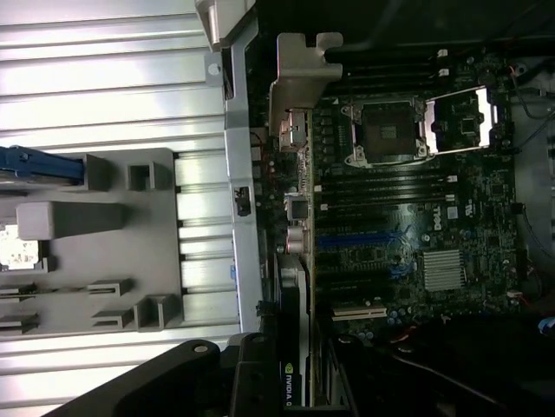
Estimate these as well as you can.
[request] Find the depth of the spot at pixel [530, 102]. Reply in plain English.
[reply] Measured from the camera, the spot at pixel [530, 102] is 39.5 centimetres away.
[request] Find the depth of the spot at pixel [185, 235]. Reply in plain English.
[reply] Measured from the camera, the spot at pixel [185, 235] is 39.9 centimetres away.
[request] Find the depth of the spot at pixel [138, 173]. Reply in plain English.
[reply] Measured from the camera, the spot at pixel [138, 173] is 36.7 centimetres away.
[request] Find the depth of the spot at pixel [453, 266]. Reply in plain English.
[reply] Measured from the camera, the spot at pixel [453, 266] is 38.0 centimetres away.
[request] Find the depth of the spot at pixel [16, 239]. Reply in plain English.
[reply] Measured from the camera, the spot at pixel [16, 239] is 37.5 centimetres away.
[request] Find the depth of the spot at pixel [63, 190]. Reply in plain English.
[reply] Measured from the camera, the spot at pixel [63, 190] is 35.5 centimetres away.
